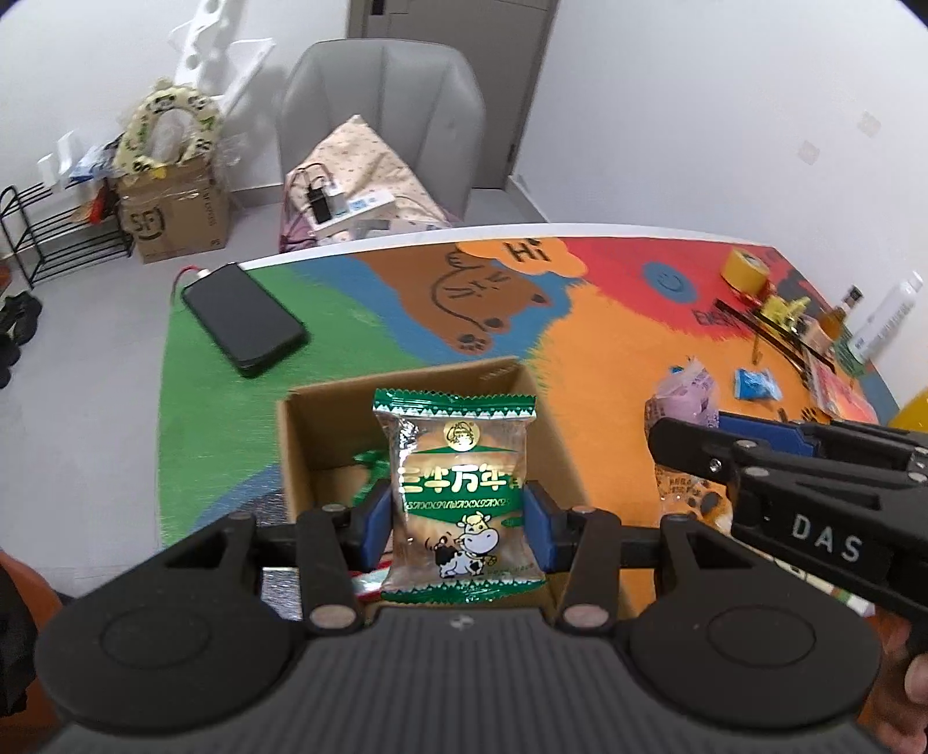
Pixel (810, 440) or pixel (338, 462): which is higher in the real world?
Pixel (810, 440) is higher.

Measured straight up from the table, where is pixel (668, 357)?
Its height is 0.0 centimeters.

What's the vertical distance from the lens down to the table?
The camera is at 30.6 centimeters.

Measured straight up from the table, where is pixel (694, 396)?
Its height is 19.4 centimeters.

